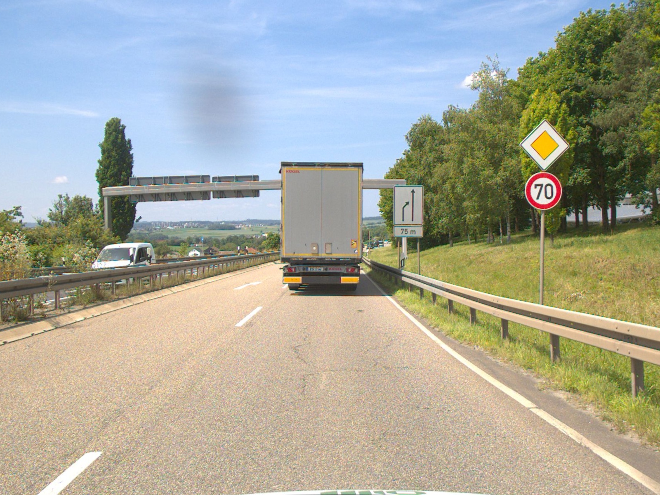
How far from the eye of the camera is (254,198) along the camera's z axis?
5645 centimetres

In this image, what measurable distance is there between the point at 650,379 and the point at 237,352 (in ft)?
17.6

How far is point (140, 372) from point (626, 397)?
5.43 meters

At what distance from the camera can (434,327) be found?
12736 millimetres

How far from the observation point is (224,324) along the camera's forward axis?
1301cm

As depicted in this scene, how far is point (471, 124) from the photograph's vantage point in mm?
40000

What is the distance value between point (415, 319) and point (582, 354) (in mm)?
5625

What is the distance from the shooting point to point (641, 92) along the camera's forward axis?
2978 centimetres

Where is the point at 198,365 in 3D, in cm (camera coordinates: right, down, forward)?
(-169, 145, 861)

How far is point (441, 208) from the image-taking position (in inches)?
2077

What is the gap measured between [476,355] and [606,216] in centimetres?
3681

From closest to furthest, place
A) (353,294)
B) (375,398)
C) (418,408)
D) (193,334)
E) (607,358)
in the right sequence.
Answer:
1. (418,408)
2. (375,398)
3. (607,358)
4. (193,334)
5. (353,294)

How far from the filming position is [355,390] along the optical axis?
7145 mm

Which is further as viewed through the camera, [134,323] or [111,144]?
[111,144]

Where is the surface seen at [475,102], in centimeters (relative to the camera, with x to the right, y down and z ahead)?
(913, -871, 4171)

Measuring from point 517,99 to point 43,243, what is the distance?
3745cm

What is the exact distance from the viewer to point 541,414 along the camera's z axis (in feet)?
20.2

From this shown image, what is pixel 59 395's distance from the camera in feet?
22.7

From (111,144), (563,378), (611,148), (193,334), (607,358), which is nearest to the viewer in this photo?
(563,378)

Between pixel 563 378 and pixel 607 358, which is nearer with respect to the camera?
pixel 563 378

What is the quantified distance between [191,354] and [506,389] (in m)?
4.39

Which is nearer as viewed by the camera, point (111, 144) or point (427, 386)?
point (427, 386)

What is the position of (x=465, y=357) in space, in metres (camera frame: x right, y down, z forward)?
(1.89, 1.47, 9.30)
